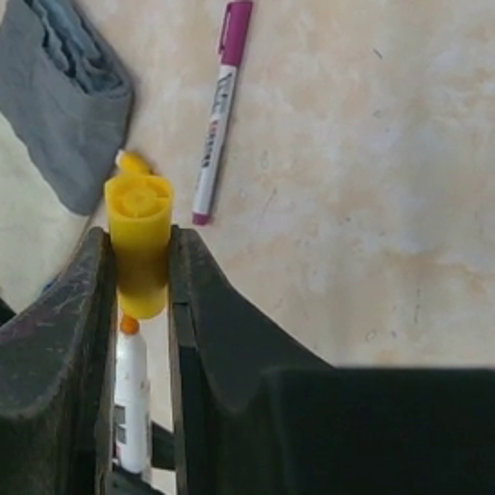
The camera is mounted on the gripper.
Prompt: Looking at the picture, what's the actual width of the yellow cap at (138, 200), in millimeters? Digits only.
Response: 10

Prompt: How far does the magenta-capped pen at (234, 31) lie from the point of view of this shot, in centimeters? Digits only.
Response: 43.3

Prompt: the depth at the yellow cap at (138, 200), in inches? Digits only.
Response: 5.1

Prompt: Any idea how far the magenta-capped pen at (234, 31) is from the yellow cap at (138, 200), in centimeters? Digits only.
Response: 31.8

